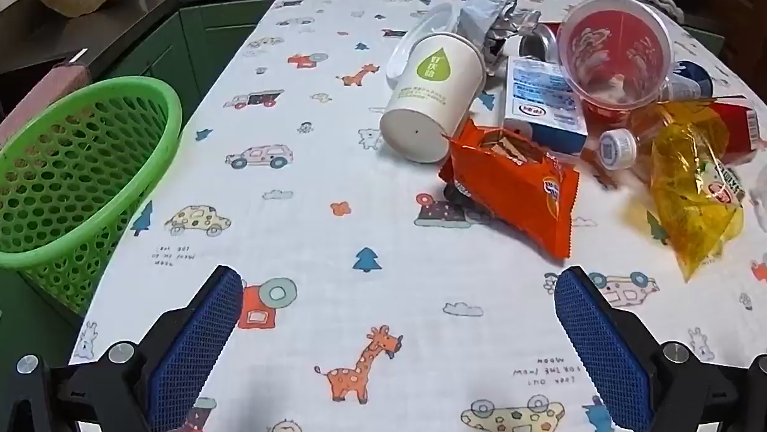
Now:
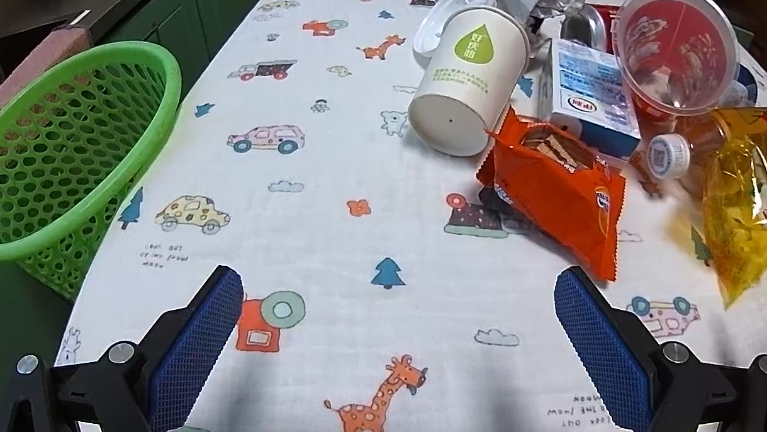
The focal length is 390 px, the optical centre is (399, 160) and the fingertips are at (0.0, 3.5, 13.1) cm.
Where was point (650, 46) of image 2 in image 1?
[599, 54]
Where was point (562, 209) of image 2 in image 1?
[515, 197]
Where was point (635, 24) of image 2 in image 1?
[580, 35]
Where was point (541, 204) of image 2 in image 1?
[496, 195]
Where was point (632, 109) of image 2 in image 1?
[579, 111]
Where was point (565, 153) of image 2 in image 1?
[516, 151]
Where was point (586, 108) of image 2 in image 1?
[535, 112]
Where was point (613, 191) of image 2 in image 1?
[565, 183]
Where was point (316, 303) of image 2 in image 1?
[305, 287]
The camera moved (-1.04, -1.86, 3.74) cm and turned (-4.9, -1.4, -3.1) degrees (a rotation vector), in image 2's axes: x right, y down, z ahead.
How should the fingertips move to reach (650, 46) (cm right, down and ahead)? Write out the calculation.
In image 1: (599, 54)
Lens distortion: too large to triangulate
Depth ≈ 23.1 cm
Right of the camera ≈ 18.3 cm
Down from the camera ≈ -8.3 cm
From the fingertips = (right, down, depth) - fingertips = (18.3, -8.3, 23.1) - (0.0, 3.5, 13.1) = (18.3, -11.8, 10.0) cm
Would the fingertips close on that exact spot? no
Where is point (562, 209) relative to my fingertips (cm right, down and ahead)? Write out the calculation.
In image 1: (515, 197)
Lens distortion: too large to triangulate
Depth ≈ 18.8 cm
Right of the camera ≈ 8.5 cm
Down from the camera ≈ 2.5 cm
From the fingertips = (right, down, depth) - fingertips = (8.5, 2.5, 18.8) - (0.0, 3.5, 13.1) = (8.5, -1.0, 5.7) cm
Would the fingertips close on that exact spot? no
